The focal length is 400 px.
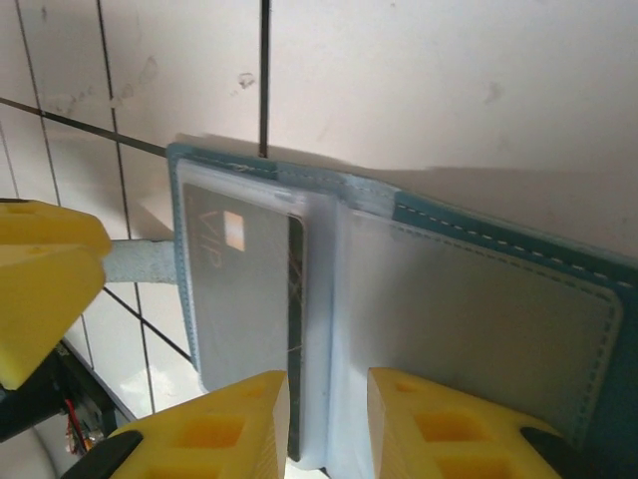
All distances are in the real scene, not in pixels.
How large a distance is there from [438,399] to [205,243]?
87 millimetres

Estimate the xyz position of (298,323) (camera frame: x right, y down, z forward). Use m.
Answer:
(-0.006, 0.022, 0.108)

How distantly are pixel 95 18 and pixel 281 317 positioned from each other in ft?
0.501

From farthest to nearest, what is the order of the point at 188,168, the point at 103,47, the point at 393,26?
1. the point at 103,47
2. the point at 188,168
3. the point at 393,26

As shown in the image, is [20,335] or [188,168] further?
[188,168]

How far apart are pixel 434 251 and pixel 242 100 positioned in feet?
0.248

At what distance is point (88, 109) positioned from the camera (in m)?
0.193

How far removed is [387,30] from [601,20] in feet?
0.129

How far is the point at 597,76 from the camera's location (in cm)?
6.4

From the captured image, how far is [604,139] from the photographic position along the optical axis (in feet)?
0.215

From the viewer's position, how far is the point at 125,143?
6.98 inches

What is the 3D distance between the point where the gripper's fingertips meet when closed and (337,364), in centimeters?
1.7

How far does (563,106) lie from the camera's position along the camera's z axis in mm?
68

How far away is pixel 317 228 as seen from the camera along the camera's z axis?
3.89 inches

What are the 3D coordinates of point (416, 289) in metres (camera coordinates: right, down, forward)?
(0.022, 0.010, 0.088)

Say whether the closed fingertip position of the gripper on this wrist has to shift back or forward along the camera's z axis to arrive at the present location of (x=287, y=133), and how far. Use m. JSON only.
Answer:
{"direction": "forward", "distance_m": 0.019}

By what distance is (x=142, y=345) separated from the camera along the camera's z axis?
0.760 ft

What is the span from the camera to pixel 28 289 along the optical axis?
107 millimetres

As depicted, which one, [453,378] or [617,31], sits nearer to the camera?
[617,31]

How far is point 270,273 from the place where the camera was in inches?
4.34

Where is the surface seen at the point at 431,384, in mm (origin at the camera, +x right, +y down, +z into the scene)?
(23, 28, 79)

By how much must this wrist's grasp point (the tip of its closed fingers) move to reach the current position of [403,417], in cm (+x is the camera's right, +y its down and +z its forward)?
(1.2, -0.5, -2.6)

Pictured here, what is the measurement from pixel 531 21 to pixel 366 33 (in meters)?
0.034

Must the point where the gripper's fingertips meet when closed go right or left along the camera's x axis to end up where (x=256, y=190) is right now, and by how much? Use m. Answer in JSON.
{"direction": "left", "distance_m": 0.019}

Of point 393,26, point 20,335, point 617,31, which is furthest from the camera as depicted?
point 20,335
